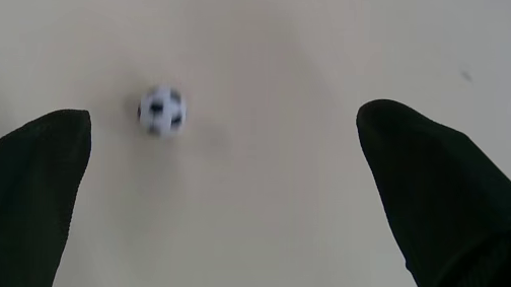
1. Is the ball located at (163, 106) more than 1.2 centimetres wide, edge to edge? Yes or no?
Yes
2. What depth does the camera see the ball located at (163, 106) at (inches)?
About 7.7 inches
